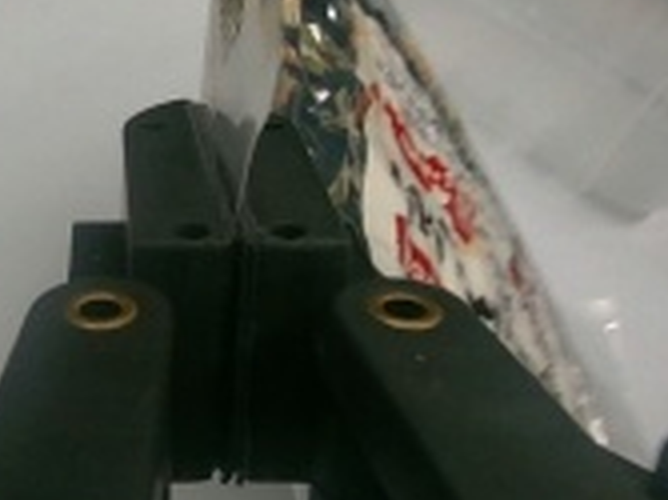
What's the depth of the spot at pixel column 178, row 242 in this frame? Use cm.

Around 8.6 centimeters

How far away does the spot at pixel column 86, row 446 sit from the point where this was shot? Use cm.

Around 6.0 centimeters

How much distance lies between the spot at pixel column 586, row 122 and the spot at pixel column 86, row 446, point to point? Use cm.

Around 37.6 centimeters

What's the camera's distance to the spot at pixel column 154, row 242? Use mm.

Around 85 millimeters

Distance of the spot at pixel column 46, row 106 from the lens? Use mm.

Around 337 millimeters

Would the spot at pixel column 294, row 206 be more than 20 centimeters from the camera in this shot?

No

